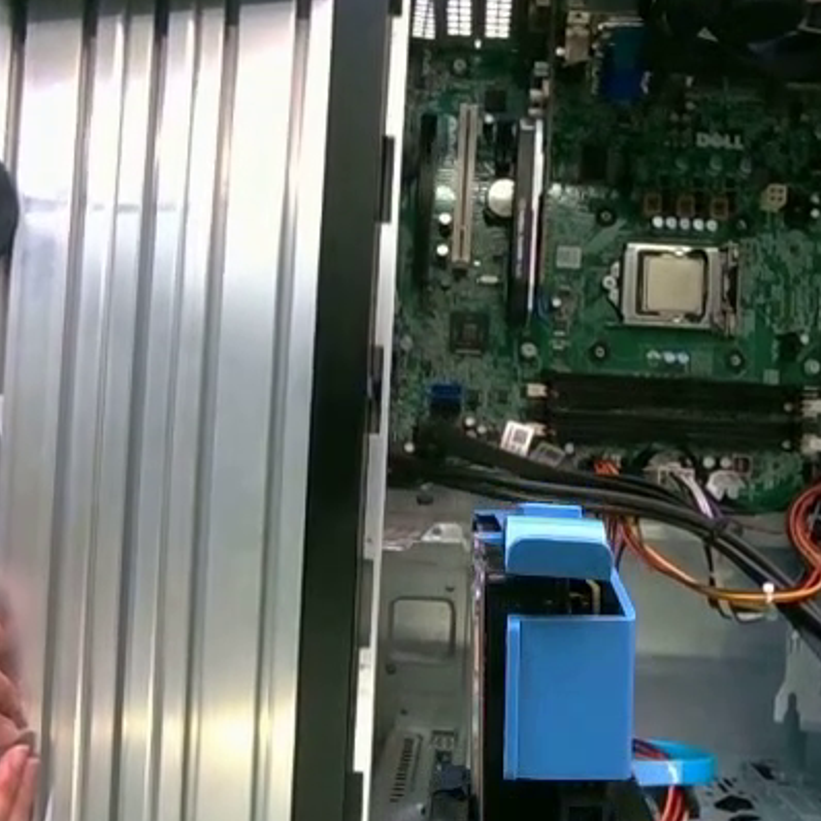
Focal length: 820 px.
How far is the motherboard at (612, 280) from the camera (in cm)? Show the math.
Physical span ≈ 22.2 cm
Opposite edges: (602, 453), (629, 18)
Span in the image = √((629 - 602)² + (453 - 18)²) = 436 px
Depth = focal length × physical span / span in the image = 820 × 22.2 / 436 = 41.8 cm
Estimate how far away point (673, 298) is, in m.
0.44
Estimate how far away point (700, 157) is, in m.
0.45
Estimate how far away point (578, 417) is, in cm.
43.8
